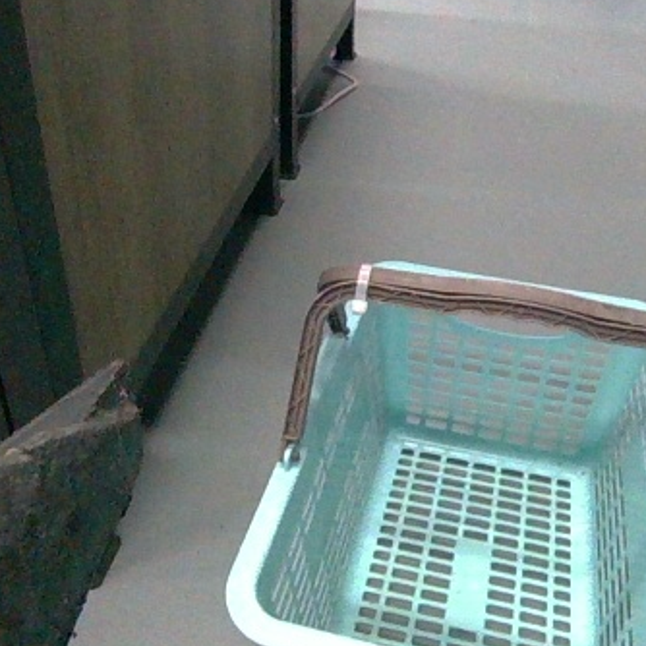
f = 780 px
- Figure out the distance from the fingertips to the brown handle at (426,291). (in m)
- 0.402 m
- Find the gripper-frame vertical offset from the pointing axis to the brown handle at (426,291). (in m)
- down by 0.215 m
